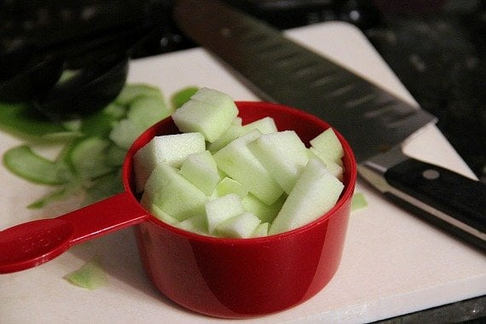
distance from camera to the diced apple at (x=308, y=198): 0.33 meters
